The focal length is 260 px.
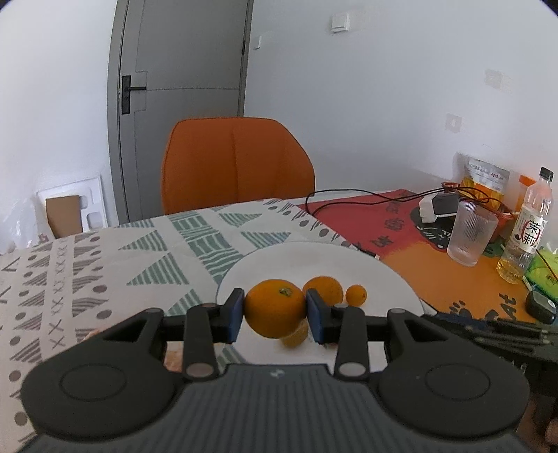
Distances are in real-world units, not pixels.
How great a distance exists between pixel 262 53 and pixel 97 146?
3.689 ft

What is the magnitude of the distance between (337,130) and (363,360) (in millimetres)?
1060

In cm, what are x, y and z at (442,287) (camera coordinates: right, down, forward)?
(25.0, 8.2, 32.9)

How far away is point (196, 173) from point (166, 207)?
126 mm

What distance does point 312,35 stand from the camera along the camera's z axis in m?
0.94

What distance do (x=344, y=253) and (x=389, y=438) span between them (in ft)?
0.94

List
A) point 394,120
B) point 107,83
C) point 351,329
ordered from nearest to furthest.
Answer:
point 351,329 < point 394,120 < point 107,83

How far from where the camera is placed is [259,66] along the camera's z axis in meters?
1.34

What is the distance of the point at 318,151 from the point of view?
111.9cm

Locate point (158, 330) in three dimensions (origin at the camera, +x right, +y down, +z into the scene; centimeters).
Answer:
(-4.2, 3.5, 8.1)

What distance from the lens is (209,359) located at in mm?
65

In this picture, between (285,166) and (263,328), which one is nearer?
(263,328)

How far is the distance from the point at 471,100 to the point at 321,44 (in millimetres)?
713

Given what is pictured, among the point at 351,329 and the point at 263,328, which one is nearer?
the point at 351,329

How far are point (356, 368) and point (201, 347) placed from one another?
45mm

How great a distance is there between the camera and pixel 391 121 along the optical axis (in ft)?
2.54

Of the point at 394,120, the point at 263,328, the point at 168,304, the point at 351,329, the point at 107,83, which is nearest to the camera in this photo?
the point at 351,329

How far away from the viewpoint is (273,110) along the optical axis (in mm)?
1331

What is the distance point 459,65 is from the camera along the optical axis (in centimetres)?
49.9

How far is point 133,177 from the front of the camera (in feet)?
4.56

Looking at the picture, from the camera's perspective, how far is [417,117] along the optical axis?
2.245ft

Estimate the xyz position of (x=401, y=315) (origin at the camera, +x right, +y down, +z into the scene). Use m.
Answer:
(0.050, 0.033, 0.092)

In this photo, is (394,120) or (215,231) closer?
(215,231)
